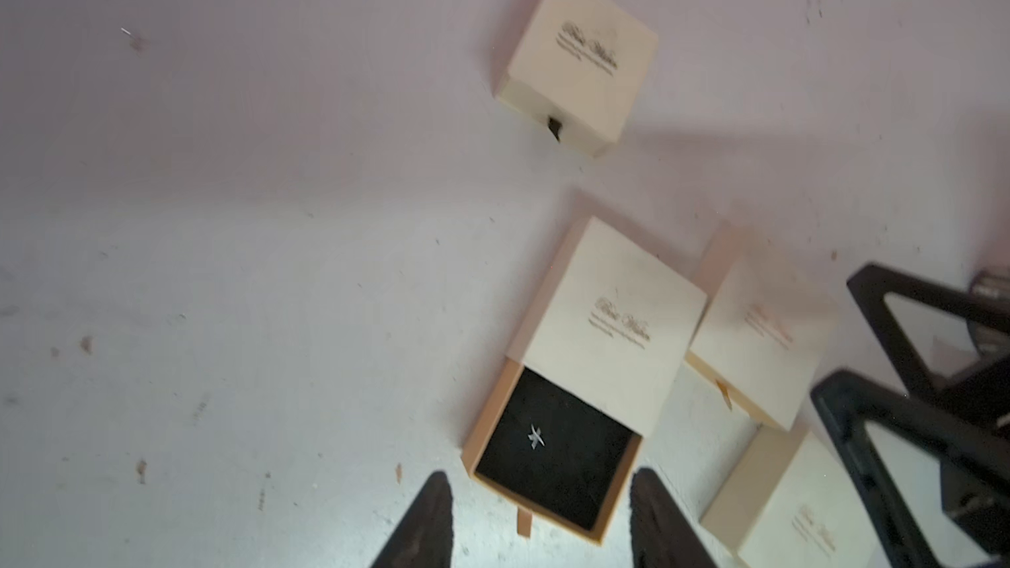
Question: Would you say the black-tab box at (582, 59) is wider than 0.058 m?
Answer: yes

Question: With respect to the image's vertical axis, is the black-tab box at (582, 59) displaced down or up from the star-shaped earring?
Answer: up

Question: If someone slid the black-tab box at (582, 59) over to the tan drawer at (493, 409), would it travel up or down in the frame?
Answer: down

